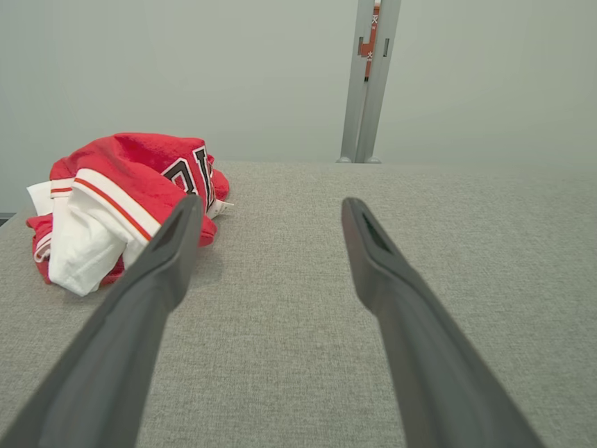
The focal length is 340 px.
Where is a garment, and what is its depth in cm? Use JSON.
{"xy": [114, 191], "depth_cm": 25.1}
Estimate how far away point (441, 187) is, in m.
0.40
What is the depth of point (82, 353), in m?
0.06
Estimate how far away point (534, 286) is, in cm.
25.9
